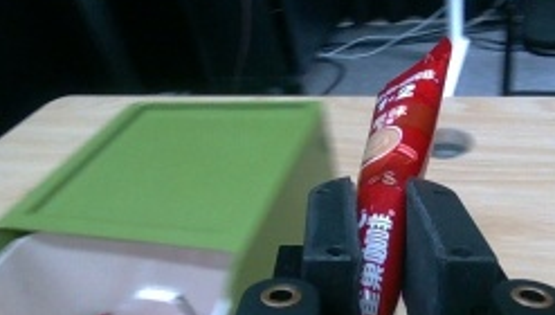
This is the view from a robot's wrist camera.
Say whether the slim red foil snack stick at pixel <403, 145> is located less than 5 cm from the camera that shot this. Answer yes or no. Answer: No.
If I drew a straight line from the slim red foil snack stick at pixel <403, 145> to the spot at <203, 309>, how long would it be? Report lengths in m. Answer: 0.175 m.
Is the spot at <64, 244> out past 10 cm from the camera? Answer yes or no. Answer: Yes.
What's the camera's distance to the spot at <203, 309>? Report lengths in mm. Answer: 252 mm.
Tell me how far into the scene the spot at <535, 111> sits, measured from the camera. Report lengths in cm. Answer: 44.5 cm.
